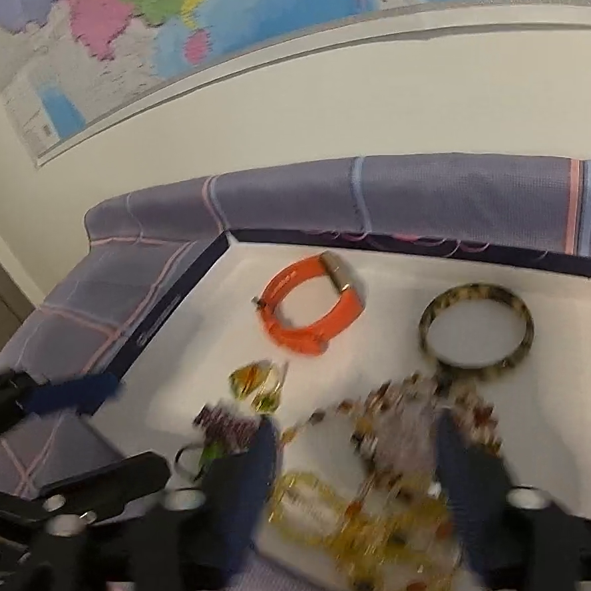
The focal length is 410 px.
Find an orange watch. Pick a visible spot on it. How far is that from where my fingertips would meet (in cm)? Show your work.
Where the fingertips would meet: pixel (356, 434), depth ≈ 12.9 cm
Orange watch: pixel (308, 341), depth ≈ 22.5 cm
Ahead = object depth - fingertip depth = 22.5 - 12.9 = 9.6 cm
Right of the fingertips ≈ -2.6 cm
Down from the fingertips ≈ -2.6 cm
Distance = sqrt(ahead^2 + right^2 + down^2) = sqrt(9.6^2 + (-2.6)^2 + (-2.6)^2) = 10.3 cm
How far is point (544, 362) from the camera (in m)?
0.189
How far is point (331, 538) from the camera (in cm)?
16.0
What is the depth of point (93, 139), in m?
0.431
